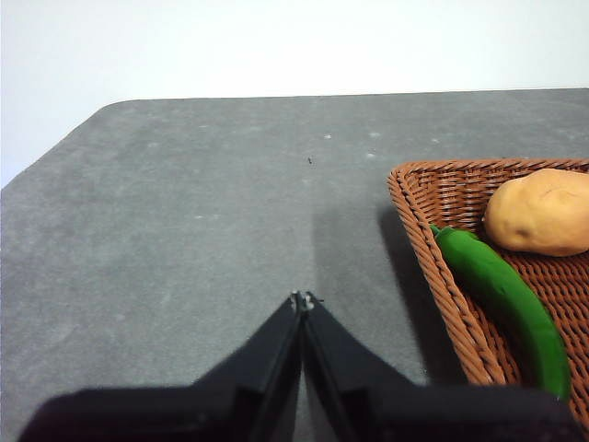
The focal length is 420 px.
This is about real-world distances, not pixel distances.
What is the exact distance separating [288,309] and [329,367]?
3.3 cm

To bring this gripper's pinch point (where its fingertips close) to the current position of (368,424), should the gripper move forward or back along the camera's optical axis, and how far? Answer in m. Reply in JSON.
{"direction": "back", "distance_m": 0.068}

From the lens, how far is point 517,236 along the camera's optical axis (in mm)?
307

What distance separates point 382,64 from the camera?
73.7 cm

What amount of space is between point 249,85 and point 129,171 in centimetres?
32.7

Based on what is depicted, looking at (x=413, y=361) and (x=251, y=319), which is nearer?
(x=413, y=361)

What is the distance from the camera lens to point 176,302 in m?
0.31

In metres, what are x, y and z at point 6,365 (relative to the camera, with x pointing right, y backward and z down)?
(-0.185, -0.263, 0.090)

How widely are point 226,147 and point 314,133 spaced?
0.415 ft

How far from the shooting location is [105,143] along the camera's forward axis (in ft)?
1.89

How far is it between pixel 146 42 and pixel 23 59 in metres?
0.21

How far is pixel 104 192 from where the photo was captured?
0.45 meters

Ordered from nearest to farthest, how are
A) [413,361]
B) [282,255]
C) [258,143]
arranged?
[413,361]
[282,255]
[258,143]

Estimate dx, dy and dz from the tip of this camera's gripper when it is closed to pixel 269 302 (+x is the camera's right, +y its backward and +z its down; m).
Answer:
(-0.025, -0.184, 0.030)

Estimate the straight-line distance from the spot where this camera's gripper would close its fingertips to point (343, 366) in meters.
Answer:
0.04

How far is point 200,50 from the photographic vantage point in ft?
2.33

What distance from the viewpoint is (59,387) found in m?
0.25

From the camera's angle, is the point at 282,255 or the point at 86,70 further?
the point at 86,70

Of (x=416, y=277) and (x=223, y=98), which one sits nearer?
(x=416, y=277)

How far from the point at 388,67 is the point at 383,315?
566mm

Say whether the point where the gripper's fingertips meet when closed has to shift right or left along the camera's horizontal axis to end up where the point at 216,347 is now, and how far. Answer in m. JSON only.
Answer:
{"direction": "left", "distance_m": 0.056}

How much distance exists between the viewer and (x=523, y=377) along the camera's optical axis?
234 millimetres

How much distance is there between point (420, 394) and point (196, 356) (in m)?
0.24

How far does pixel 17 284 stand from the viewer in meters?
0.33

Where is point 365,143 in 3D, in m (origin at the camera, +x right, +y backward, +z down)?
(0.087, -0.565, -0.106)

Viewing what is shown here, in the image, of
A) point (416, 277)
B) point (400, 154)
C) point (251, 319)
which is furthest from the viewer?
point (400, 154)

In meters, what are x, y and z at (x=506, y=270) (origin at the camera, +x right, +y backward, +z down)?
(0.129, -0.264, 0.031)
